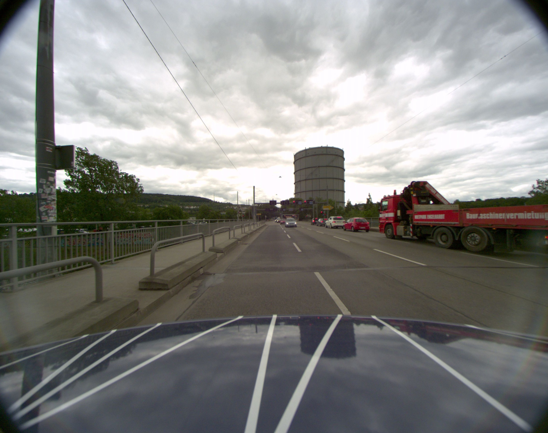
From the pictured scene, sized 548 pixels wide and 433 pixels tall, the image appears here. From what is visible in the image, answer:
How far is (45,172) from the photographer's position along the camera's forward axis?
463cm

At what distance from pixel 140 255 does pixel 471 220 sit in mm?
12866

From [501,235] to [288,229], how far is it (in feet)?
64.7

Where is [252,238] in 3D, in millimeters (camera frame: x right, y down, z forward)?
(-1865, 1640, 15965)

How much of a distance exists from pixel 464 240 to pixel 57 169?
45.1 ft

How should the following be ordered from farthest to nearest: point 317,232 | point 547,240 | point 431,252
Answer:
point 317,232 > point 431,252 > point 547,240

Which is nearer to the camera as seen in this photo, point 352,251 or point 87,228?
point 87,228

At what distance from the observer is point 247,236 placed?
14541 mm

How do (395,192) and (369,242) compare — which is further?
(395,192)

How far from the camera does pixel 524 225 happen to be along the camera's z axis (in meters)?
5.92

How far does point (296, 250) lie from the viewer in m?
9.13

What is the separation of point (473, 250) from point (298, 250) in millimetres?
6827

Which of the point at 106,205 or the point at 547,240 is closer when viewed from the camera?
the point at 547,240

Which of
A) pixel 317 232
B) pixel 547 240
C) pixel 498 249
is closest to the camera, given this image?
pixel 547 240

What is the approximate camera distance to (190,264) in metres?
5.76

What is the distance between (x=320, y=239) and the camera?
42.2 feet

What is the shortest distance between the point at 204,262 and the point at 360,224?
17408 millimetres

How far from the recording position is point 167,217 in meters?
48.2

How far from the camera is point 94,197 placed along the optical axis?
4332cm

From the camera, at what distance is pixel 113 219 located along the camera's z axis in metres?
50.5

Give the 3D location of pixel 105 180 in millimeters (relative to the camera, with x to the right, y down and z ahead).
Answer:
(-41737, -9450, 47313)

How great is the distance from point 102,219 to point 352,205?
67951 millimetres

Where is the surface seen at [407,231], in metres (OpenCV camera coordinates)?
(7.94, 0.77, 11.54)
